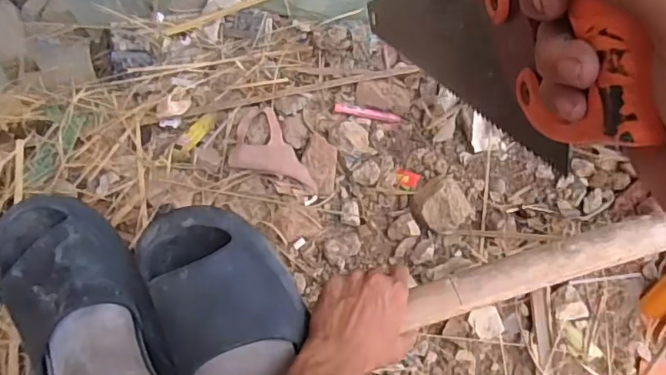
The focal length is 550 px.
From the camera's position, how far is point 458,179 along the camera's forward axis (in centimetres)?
75.2

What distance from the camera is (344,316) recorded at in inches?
20.50

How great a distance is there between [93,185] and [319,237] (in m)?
0.30

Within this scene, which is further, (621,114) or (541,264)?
(541,264)

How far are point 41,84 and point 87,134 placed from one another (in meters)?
0.09

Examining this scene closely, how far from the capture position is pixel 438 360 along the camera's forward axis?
0.69 meters

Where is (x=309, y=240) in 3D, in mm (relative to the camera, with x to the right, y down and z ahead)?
(-26, 66, 726)

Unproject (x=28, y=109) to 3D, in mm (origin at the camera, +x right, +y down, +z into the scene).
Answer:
(-406, -108, 772)

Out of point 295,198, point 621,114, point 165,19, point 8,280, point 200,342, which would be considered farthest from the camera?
point 165,19

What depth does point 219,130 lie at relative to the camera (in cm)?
78.1

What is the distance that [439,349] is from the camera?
695mm

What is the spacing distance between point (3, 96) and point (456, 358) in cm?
68.6

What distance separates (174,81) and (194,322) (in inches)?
15.78

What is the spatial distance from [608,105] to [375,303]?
0.37m

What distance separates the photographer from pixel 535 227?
726 millimetres

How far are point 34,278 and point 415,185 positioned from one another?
455 millimetres

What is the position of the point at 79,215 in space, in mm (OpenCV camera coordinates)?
(-245, 25, 564)

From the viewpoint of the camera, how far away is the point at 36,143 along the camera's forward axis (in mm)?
759

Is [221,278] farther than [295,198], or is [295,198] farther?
[295,198]

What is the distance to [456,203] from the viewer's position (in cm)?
70.9

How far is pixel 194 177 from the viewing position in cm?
75.9

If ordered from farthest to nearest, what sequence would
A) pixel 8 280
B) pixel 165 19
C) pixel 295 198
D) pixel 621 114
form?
pixel 165 19
pixel 295 198
pixel 8 280
pixel 621 114

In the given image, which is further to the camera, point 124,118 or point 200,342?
point 124,118
